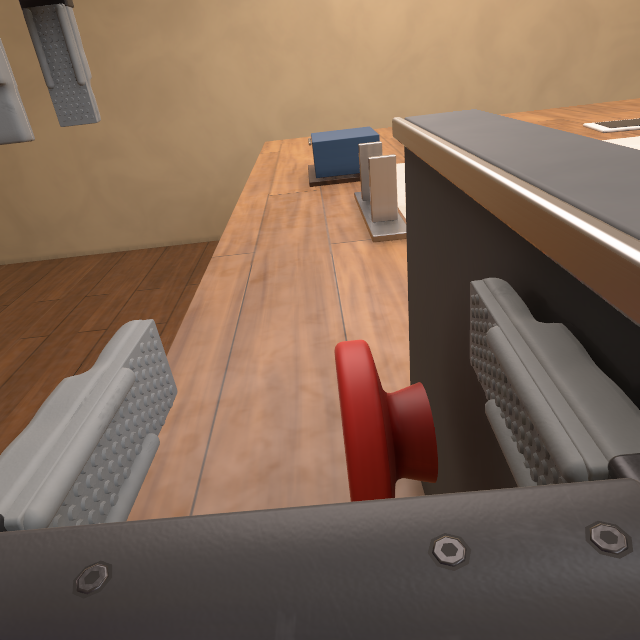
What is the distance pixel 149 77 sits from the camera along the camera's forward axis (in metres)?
2.900

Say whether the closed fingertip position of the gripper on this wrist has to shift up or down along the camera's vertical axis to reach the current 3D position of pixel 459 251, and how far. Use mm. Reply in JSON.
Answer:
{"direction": "up", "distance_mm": 34}

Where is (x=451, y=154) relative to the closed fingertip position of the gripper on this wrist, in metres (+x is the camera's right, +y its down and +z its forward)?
(0.050, -0.067, 0.027)

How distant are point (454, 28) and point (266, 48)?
1.089 m

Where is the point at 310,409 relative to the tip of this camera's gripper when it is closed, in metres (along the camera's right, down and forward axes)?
(-0.007, 0.080, 0.322)

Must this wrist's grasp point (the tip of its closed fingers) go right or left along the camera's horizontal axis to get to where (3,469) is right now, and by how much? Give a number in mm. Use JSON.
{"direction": "left", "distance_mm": 60}

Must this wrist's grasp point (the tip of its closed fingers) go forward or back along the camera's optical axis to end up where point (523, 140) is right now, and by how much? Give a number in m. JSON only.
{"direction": "forward", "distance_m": 0.030}

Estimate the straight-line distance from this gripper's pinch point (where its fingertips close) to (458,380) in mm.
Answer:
103

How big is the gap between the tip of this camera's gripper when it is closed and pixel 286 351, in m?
0.427

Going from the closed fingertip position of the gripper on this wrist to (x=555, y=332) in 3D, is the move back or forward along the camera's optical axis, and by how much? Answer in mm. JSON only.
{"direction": "back", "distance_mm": 42}

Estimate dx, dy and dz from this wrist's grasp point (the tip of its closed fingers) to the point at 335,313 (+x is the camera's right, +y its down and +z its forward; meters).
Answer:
(0.022, -0.015, 0.498)

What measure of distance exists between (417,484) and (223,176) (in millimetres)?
3065

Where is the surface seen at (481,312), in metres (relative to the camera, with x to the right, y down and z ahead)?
(0.043, -0.002, 0.132)

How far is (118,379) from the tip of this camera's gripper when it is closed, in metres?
0.058

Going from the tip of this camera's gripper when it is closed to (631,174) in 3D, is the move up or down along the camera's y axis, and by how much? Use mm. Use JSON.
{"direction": "up", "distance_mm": 43}

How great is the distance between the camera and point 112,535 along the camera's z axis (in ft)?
0.216

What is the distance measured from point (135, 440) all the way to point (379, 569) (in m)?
0.091

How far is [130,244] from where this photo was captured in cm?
335.8

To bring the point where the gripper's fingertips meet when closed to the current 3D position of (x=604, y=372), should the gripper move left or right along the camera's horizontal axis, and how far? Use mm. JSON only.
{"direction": "right", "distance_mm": 62}

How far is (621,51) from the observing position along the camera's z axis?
2925 millimetres
